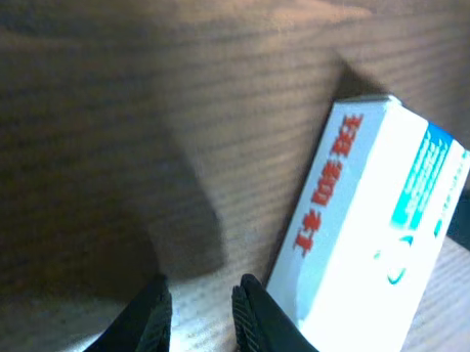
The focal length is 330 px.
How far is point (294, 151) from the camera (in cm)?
11.5
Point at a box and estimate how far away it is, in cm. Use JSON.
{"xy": [358, 252], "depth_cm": 9.8}
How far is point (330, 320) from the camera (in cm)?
9.8
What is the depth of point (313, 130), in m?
0.118
